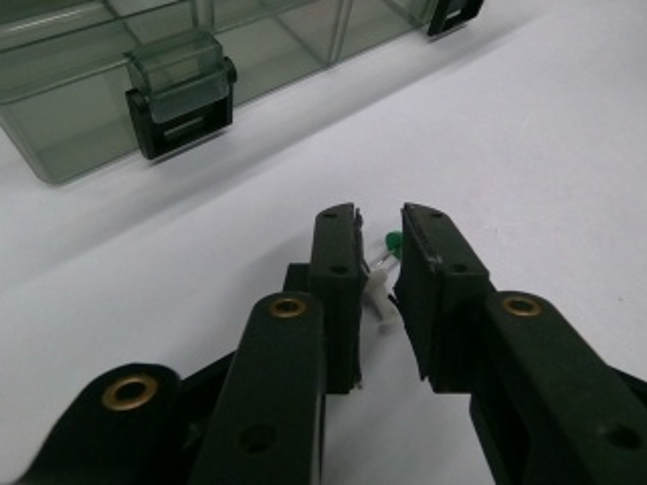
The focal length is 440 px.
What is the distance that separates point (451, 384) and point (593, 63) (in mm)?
178

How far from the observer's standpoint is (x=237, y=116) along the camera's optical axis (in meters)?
0.139

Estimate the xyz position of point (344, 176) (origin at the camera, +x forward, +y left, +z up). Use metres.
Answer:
(0.134, -0.007, 0.020)

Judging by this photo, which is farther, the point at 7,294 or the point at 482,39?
the point at 482,39

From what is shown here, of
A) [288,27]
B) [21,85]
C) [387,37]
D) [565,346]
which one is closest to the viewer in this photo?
[565,346]

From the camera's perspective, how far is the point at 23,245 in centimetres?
10.9

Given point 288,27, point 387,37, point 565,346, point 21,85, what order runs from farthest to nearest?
point 387,37, point 288,27, point 21,85, point 565,346

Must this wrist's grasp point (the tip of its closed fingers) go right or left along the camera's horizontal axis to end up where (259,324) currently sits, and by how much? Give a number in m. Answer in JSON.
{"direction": "left", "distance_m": 0.020}

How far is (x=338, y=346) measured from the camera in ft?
0.236

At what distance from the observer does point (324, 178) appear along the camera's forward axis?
0.435 feet

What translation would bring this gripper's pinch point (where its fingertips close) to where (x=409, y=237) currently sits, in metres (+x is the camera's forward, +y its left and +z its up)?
(-0.019, -0.006, -0.004)

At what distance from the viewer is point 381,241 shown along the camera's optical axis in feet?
0.409

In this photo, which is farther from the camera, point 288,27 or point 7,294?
point 288,27

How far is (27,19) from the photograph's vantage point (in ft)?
0.472

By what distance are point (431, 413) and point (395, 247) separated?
43 mm

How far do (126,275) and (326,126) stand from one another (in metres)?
0.075

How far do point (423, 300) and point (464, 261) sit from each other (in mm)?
10

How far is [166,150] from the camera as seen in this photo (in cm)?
12.3

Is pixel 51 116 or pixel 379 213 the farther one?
pixel 379 213

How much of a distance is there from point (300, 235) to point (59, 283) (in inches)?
2.31

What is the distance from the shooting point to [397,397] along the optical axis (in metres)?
0.104

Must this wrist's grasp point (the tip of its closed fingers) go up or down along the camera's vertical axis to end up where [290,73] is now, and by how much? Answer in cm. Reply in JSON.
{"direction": "up", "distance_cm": 5.0}

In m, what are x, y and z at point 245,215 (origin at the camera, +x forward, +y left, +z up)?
(0.122, 0.021, 0.008)

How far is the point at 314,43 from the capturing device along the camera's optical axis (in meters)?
0.138

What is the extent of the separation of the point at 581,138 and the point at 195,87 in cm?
13.9

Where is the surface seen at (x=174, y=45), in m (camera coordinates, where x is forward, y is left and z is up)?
(0.101, 0.033, 0.045)

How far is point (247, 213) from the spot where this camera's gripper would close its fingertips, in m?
0.036
